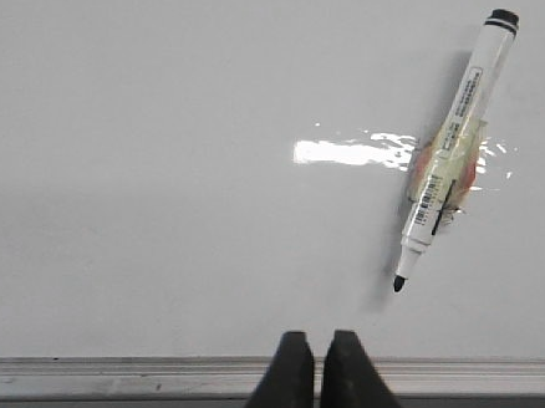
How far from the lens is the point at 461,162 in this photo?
27.5 cm

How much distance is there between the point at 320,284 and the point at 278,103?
3.55 inches

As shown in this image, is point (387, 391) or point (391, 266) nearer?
point (387, 391)

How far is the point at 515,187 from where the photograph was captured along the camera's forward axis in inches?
11.83

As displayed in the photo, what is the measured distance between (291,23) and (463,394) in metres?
0.20

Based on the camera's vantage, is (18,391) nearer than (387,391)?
No

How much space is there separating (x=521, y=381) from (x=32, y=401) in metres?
0.24

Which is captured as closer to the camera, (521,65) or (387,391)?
(387,391)

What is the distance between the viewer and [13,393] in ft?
0.97

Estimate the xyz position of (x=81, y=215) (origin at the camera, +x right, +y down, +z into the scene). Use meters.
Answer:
(-0.088, 0.005, 0.295)

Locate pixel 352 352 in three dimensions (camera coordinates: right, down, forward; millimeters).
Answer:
(13, 25, 101)

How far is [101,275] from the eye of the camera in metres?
0.30

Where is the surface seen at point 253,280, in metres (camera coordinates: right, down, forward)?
(-0.009, 0.037, 0.298)

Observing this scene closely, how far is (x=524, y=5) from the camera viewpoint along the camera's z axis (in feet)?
0.98

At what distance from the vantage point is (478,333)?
0.993 ft

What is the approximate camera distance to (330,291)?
0.30 metres

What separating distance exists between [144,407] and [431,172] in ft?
0.57

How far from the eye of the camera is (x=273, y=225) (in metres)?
0.30

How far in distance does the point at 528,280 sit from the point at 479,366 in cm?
5.0

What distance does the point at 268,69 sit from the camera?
295 mm

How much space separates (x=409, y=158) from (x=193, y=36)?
0.12 m
